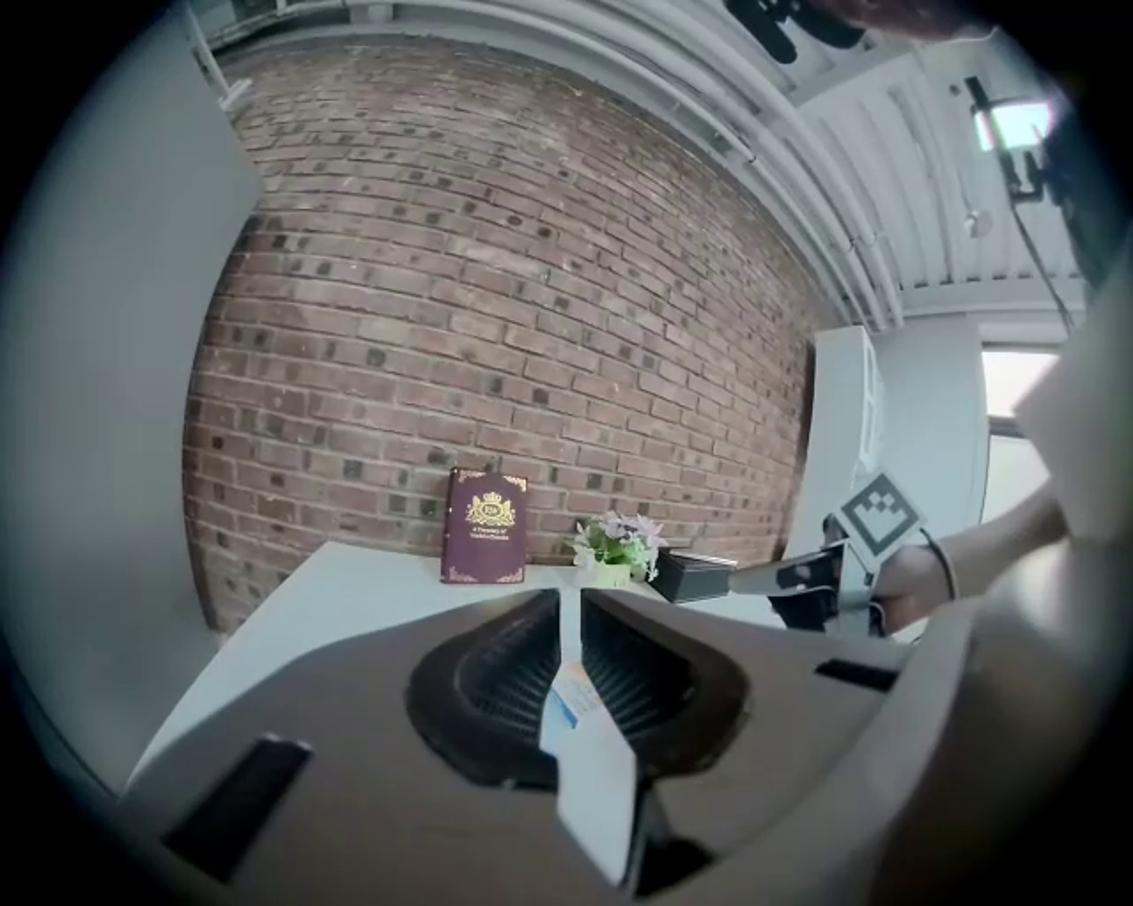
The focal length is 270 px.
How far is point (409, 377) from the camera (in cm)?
49.8
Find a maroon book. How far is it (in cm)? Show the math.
Pixel: (485, 514)
Endpoints: (482, 583), (485, 473)
Size in pixels = sqrt((485 - 482)^2 + (583 - 473)^2) = 110 px
Real size ≈ 21.6 cm
Depth = focal length * real size / size in pixels = 270 * 21.6 / 110 = 53.0 cm
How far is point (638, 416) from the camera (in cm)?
71.5
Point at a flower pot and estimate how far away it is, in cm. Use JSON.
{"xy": [604, 574], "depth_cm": 52.3}
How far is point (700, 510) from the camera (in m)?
0.854
